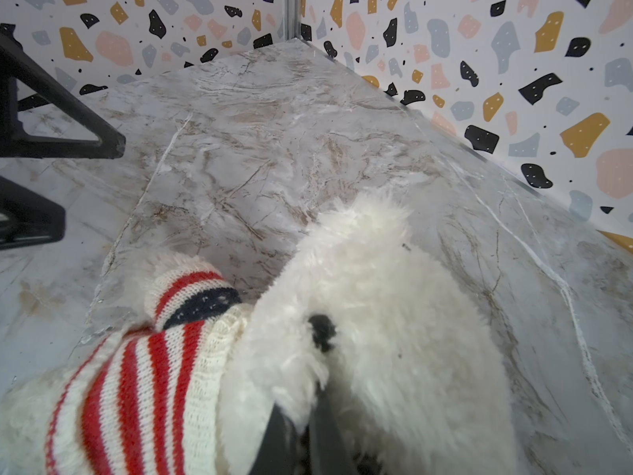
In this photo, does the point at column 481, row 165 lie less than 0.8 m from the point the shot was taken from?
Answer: yes
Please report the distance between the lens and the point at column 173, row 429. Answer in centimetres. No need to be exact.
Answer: about 12 cm
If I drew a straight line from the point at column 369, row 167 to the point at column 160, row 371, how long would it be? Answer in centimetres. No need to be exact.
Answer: about 37 cm
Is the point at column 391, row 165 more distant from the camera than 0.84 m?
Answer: no
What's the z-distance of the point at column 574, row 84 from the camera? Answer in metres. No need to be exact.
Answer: about 0.37 m
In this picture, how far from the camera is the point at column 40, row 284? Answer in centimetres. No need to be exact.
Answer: about 27 cm
